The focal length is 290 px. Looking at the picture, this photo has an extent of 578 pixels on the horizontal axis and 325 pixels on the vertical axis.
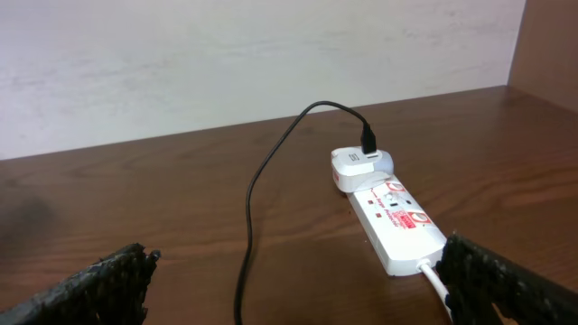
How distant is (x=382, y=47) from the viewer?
1.900 ft

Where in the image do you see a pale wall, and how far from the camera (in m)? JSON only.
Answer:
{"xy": [226, 54], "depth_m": 0.549}

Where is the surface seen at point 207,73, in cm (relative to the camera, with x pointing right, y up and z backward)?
(-15.1, 16.8, -56.2)

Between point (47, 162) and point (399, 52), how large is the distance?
73.0 cm

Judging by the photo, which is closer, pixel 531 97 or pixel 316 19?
pixel 316 19

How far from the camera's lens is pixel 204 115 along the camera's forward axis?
1.977 ft

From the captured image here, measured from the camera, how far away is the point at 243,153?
1.672 ft

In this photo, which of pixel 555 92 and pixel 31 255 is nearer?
pixel 31 255

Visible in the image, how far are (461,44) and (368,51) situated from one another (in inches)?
7.71

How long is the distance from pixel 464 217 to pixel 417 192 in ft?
0.197

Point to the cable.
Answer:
(248, 200)

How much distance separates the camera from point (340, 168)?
1.125 ft

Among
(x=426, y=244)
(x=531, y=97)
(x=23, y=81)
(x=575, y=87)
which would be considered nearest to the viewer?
(x=426, y=244)

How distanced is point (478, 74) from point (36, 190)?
2.880 ft

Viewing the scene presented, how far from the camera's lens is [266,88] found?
591mm

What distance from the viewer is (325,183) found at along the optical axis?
411 millimetres

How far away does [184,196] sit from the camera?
0.423 metres

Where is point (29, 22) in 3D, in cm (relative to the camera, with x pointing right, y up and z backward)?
(-42.8, 23.1, -48.4)

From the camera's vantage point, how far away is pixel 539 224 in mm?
307
